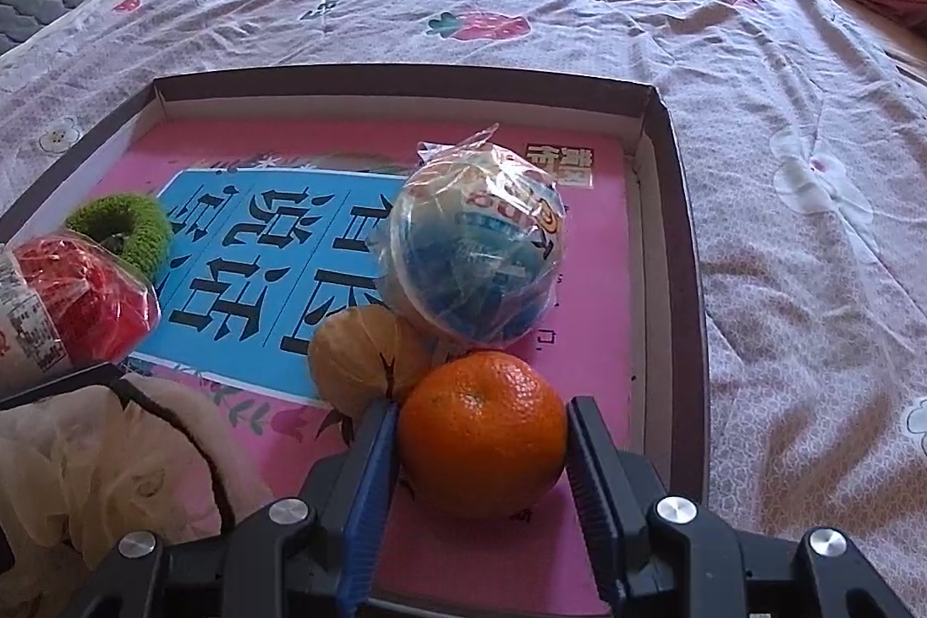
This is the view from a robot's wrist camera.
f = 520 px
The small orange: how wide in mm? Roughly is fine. 37mm
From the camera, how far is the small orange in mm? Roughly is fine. The small orange sits about 102mm away.
